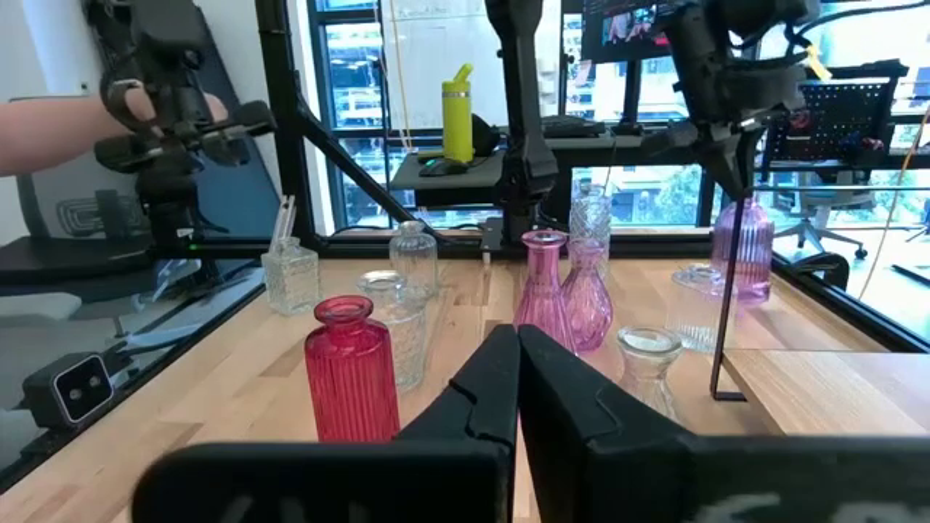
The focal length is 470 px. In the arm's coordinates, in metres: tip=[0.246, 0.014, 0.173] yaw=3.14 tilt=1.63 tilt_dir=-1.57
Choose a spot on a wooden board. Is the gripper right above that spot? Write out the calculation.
Wooden board: at (230, 394)
Where the gripper would land: below the picture
Offset right in the picture: about -0.238 m
Offset up in the picture: about 0.274 m
Picture right, in the arm's axes = (cos(yaw), sin(yaw)) = (cos(3.14), sin(3.14)) = (-1.000, 0.002)
Picture up, in the arm's axes = (-sin(yaw), cos(yaw)) = (-0.002, -1.000)
Move = offset right * picture right + offset up * picture up = -0.238 * (-1.000, 0.002) + 0.274 * (-0.002, -1.000) = (0.237, -0.274) m
Goal = tip + move = (0.246, 0.014) + (0.237, -0.274) = (0.483, -0.260) m
Length of the move = sqrt(0.237^2 + (-0.274)^2) = 0.362 m
Lined up (within 0.02 m)? 0.362 >= 0.02, so no
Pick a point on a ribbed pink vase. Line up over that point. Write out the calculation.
Ribbed pink vase: at (541, 311)
Where the gripper would land: below the picture
Offset right in the picture: about 0.041 m
Offset up in the picture: about 0.255 m
Picture right, in the arm's axes = (cos(yaw), sin(yaw)) = (cos(3.14), sin(3.14)) = (-1.000, 0.002)
Picture up, in the arm's axes = (-sin(yaw), cos(yaw)) = (-0.002, -1.000)
Move = offset right * picture right + offset up * picture up = 0.041 * (-1.000, 0.002) + 0.255 * (-0.002, -1.000) = (-0.042, -0.255) m
Goal = tip + move = (0.246, 0.014) + (-0.042, -0.255) = (0.204, -0.241) m
Length of the move = sqrt((-0.042)^2 + (-0.255)^2) = 0.258 m
Lined up already (within 0.02 m)? 0.258 >= 0.02, so no
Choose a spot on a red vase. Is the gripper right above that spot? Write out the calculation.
Red vase: at (346, 347)
Where the gripper would land: below the picture
Offset right in the picture: about -0.087 m
Offset up in the picture: about 0.147 m
Picture right, in the arm's axes = (cos(yaw), sin(yaw)) = (cos(3.14), sin(3.14)) = (-1.000, 0.002)
Picture up, in the arm's axes = (-sin(yaw), cos(yaw)) = (-0.002, -1.000)
Move = offset right * picture right + offset up * picture up = -0.087 * (-1.000, 0.002) + 0.147 * (-0.002, -1.000) = (0.087, -0.147) m
Goal = tip + move = (0.246, 0.014) + (0.087, -0.147) = (0.333, -0.133) m
Length of the move = sqrt(0.087^2 + (-0.147)^2) = 0.171 m
Lined up (within 0.02 m)? 0.171 >= 0.02, so no
